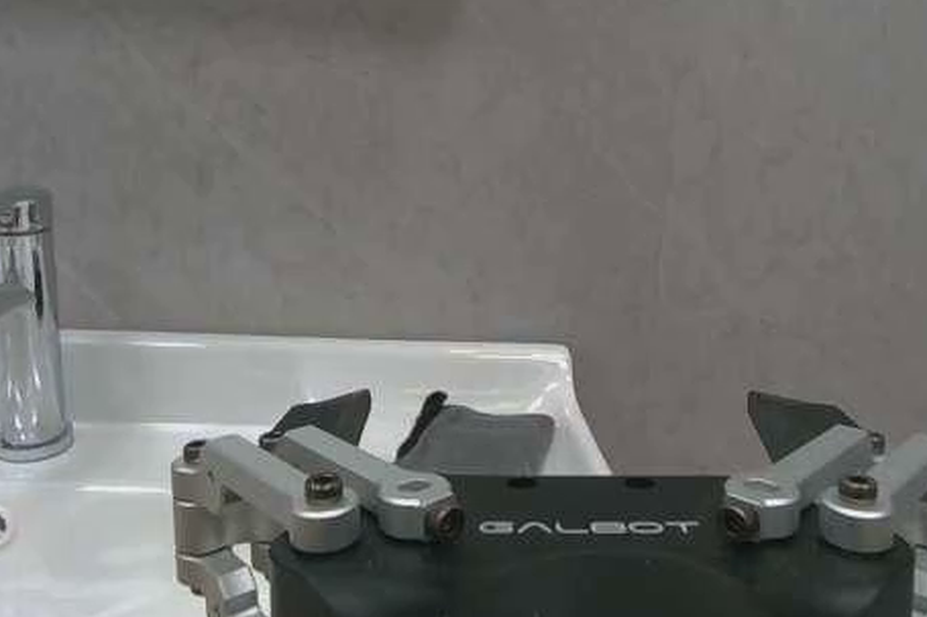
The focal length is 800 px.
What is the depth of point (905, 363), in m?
0.76
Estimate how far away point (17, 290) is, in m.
0.54
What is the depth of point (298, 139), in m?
0.64
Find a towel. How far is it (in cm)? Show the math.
Location: (475, 438)
Edges: (412, 427), (544, 455)
Span in pixels = √((544 − 412)² + (455 − 427)²) = 135 px
True span ≈ 9.7 cm
Depth = focal length × true span ÷ span in pixels = 800 × 9.7 ÷ 135 = 57.5 cm
